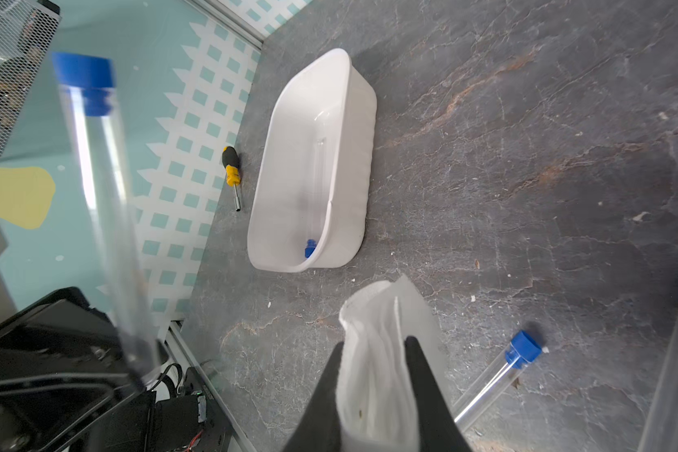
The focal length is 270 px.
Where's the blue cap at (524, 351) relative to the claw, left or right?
I'd say right.
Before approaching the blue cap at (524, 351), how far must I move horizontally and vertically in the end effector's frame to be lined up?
The gripper should go 10.0 cm right and 7.3 cm down.
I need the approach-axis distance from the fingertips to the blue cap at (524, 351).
Roughly 6.1 cm.
